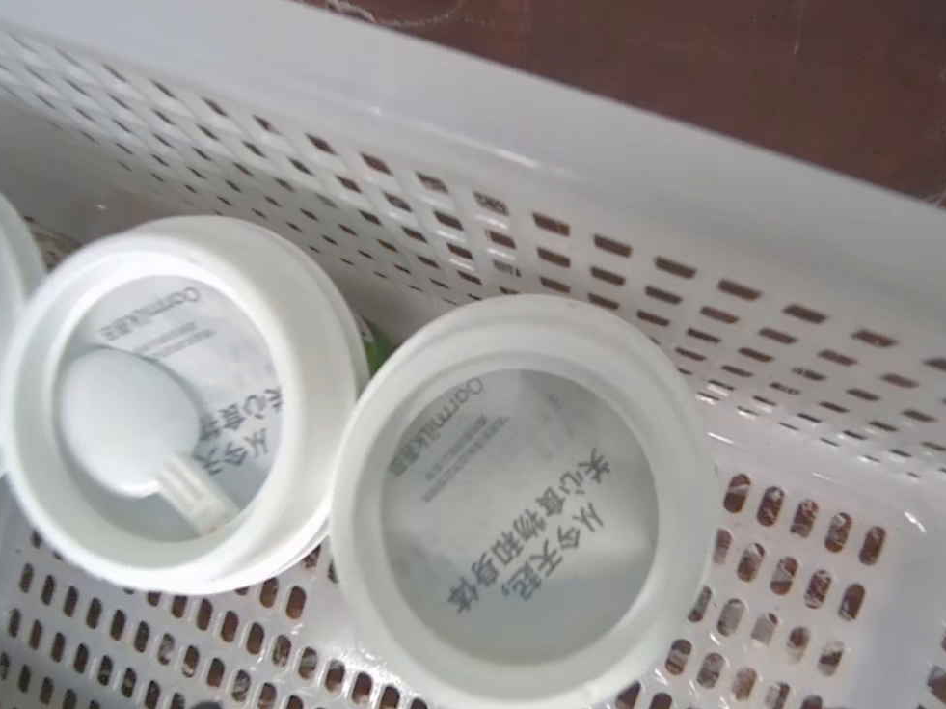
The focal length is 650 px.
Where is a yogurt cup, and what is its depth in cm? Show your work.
Position in the image: (507, 510)
Edges: (336, 479), (714, 539)
Size in pixels = sqrt((714 - 336)^2 + (539 - 479)^2) = 383 px
Real size ≈ 6.7 cm
Distance = focal length * real size / size in pixels = 650 * 6.7 / 383 = 11.4 cm
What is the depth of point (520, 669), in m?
0.117
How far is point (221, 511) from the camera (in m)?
0.128
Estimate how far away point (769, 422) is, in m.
0.167
